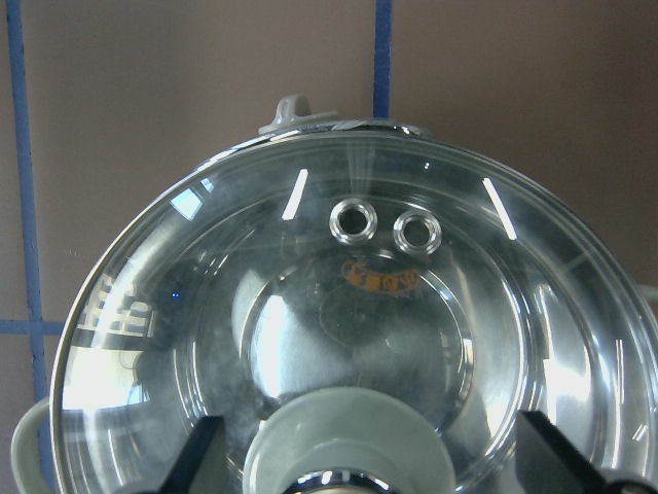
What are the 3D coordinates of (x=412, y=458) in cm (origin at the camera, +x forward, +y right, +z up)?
(14.6, 2.4, -6.6)

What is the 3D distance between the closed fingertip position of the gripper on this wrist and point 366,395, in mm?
14

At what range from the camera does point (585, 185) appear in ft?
0.971

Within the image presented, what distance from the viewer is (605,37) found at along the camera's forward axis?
0.285 meters

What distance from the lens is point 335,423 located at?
14.7cm

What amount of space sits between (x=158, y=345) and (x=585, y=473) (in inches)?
6.92

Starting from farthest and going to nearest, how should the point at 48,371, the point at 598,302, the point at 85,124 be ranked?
the point at 48,371
the point at 85,124
the point at 598,302

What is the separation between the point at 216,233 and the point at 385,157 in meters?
0.079

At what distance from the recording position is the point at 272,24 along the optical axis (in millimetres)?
298

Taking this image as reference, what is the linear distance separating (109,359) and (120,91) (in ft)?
0.633

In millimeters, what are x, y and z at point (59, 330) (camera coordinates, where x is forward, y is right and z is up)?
(335, -195, -61)

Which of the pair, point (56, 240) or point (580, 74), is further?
point (56, 240)

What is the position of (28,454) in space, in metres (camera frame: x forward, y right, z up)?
(0.211, -0.138, -0.094)

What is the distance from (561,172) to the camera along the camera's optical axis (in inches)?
11.65

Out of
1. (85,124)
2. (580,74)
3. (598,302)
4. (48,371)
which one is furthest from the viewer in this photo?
(48,371)

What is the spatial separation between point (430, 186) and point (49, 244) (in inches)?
10.76

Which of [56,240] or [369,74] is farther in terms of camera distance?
[56,240]

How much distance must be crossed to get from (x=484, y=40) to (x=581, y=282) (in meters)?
0.177

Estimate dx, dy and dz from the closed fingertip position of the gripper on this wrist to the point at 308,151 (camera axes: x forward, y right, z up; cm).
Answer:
(2.4, -2.1, 9.6)

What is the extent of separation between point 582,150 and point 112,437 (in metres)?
0.299

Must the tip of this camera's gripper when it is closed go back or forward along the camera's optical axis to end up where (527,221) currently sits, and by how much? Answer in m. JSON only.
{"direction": "forward", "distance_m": 0.021}

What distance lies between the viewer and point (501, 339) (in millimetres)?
244

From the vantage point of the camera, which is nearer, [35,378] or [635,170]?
[635,170]

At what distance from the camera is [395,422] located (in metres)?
0.149

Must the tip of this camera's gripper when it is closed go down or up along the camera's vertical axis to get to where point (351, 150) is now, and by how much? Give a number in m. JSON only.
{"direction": "up", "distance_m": 0.096}

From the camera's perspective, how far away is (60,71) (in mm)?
312

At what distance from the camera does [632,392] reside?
179mm
